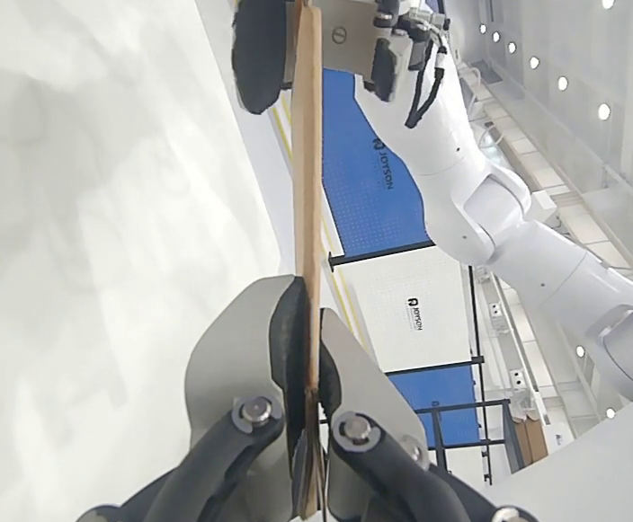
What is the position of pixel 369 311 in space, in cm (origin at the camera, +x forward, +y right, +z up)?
(385.6, 48.0, -45.3)

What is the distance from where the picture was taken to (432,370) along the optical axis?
3.875m

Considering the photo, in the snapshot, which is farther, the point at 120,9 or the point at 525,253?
the point at 525,253

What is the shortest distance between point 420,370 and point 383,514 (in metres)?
4.072

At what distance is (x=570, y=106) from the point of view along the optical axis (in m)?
6.014

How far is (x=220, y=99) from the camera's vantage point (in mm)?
613

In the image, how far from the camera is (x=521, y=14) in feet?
21.221

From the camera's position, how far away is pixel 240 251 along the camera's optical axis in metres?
0.593

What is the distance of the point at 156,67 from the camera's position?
45.5 cm

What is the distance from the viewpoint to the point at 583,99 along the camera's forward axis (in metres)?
5.764

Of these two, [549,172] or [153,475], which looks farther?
[549,172]

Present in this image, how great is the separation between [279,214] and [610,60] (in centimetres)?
478.6

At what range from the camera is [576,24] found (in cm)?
553.3

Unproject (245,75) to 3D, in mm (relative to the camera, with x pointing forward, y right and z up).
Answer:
(257, -41, 105)

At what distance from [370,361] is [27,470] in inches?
8.88

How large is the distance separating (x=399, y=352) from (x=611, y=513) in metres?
3.774

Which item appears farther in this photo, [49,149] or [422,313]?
[422,313]

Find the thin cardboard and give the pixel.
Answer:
[307, 178]
